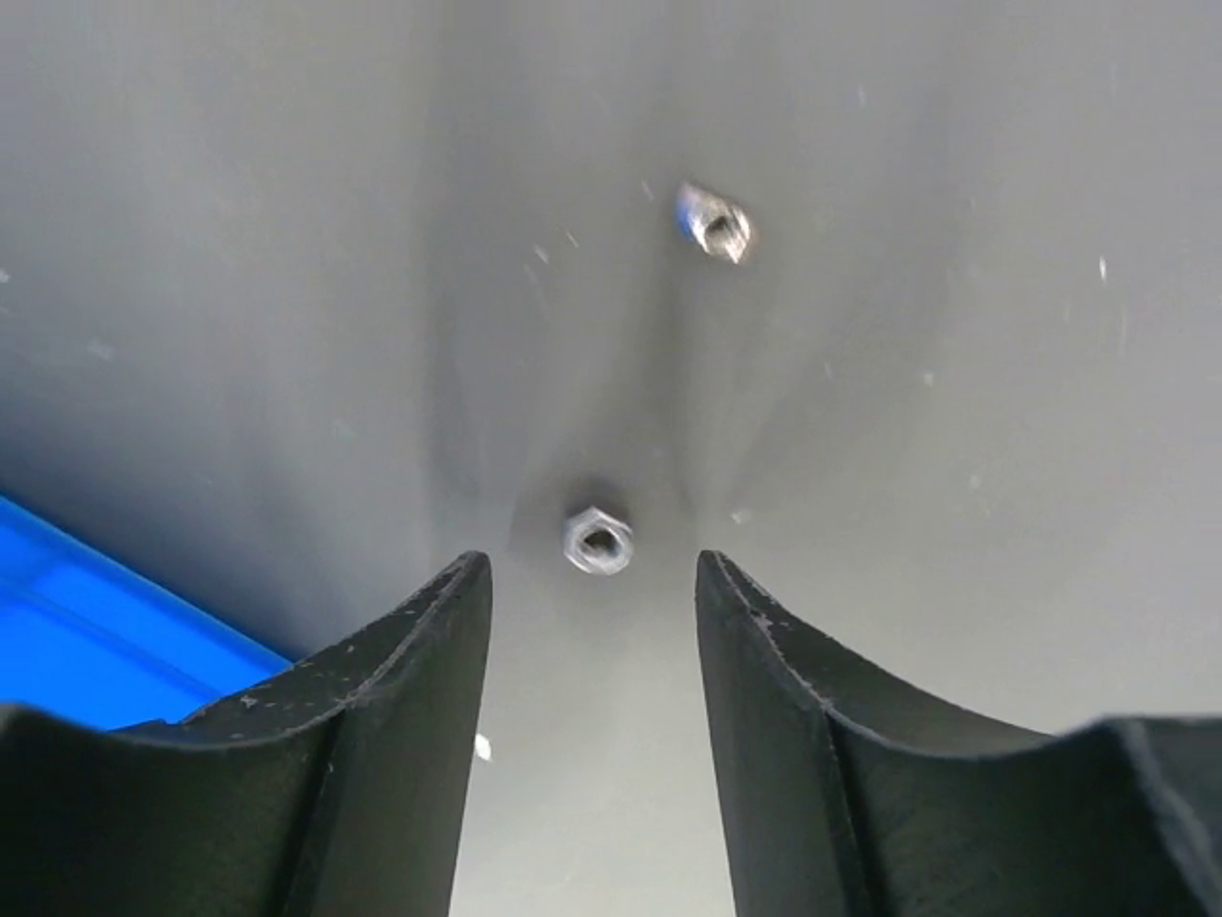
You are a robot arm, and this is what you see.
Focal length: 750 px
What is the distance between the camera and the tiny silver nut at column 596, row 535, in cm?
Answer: 16
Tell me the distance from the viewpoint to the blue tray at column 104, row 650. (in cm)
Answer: 14
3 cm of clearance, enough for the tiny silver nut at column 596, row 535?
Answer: Yes.
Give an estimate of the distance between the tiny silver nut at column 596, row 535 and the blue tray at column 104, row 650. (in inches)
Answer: 4
